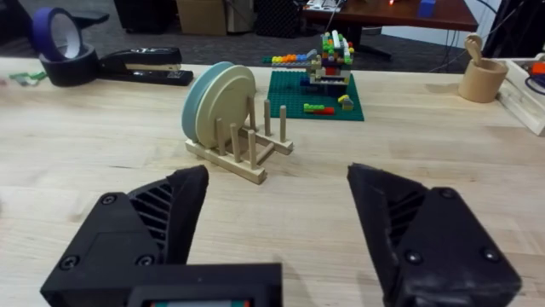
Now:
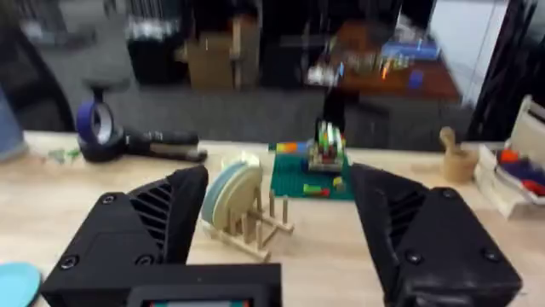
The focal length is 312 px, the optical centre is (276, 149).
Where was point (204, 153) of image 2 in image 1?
[189, 75]
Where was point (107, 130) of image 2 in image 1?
[75, 48]
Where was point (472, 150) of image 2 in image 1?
[499, 62]
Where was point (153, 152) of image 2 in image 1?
[130, 72]
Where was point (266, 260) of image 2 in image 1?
[262, 180]
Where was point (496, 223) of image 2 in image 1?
[523, 141]
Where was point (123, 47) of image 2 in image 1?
out of view
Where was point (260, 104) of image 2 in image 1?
[255, 49]
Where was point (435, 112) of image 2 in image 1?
[440, 54]
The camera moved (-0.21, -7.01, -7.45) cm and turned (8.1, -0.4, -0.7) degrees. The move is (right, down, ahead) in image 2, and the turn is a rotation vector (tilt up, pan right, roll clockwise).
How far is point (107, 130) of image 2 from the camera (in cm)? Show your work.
In image 1: (75, 48)
Lens distortion: small
With the camera's turn undone = (75, 48) rotated by (-8.1, 0.4, 0.7) degrees = (86, 93)
Parallax in y = 93 − 130 = -37 px
Pixels from centre = 93 − 149 = -56 px
Depth = (focal length × move down − pixels from centre × move ahead) ÷ parallax = (312 × (-7.01) − (-56) × (-7.45)) ÷ (-37) = (-2187.12 − 417.2) ÷ (-37) = -2604.32 ÷ (-37) = 70.4 cm
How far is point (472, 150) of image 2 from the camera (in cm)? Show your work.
In image 1: (499, 62)
Lens distortion: small
With the camera's turn undone = (499, 62) rotated by (-8.1, 0.4, 0.7) degrees = (497, 110)
Parallax in y = 110 − 150 = -40 px
Pixels from centre = 110 − 149 = -39 px
Depth = (focal length × move down − pixels from centre × move ahead) ÷ parallax = (312 × (-7.01) − (-39) × (-7.45)) ÷ (-40) = (-2187.12 − 290.55) ÷ (-40) = -2477.67 ÷ (-40) = 61.9 cm
